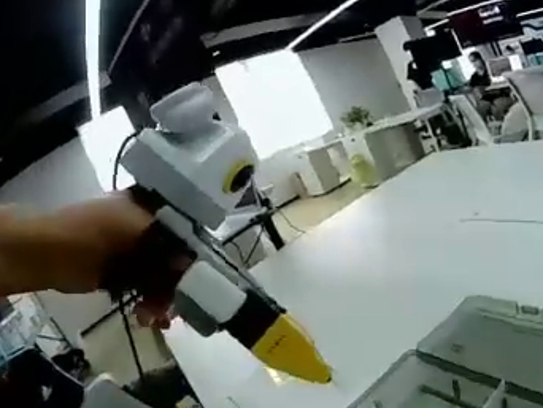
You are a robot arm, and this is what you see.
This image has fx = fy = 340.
the box near (473, 391) camera distance (m): 0.22
camera-to-surface at (450, 69) distance (m): 3.46
depth of the surface at (50, 38) (m): 2.18
